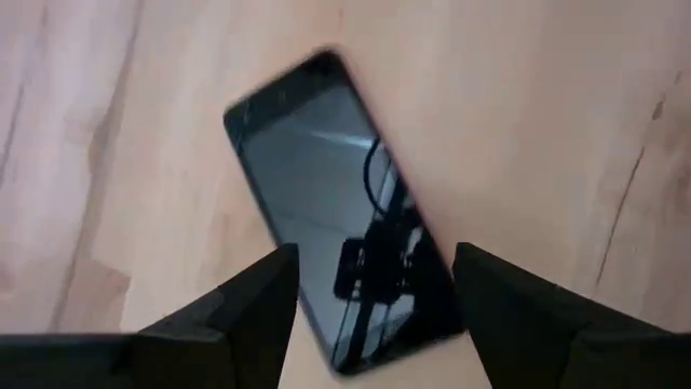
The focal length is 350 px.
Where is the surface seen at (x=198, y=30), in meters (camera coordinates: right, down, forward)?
(-0.089, -0.099, 0.205)

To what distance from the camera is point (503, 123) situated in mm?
162

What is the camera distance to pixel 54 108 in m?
0.229

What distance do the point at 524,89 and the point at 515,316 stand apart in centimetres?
12.3

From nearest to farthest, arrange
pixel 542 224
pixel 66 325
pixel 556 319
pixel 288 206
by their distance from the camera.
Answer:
pixel 556 319 < pixel 542 224 < pixel 288 206 < pixel 66 325

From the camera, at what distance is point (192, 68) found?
204 mm

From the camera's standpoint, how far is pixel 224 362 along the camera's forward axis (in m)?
0.053

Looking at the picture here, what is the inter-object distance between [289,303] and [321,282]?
87 millimetres

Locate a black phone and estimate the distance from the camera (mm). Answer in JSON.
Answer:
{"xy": [324, 195], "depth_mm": 180}

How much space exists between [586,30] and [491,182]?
0.079 meters

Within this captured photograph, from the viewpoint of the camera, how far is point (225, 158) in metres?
0.196

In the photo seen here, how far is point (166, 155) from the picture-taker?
0.675 feet

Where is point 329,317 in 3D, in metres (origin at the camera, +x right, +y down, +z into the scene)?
(-0.009, 0.060, 0.176)

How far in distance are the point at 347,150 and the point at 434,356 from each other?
108 millimetres

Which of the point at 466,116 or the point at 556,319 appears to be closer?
the point at 556,319

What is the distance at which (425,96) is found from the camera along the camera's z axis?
17.1 centimetres

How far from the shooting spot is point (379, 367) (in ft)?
0.557

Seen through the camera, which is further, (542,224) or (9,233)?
(9,233)
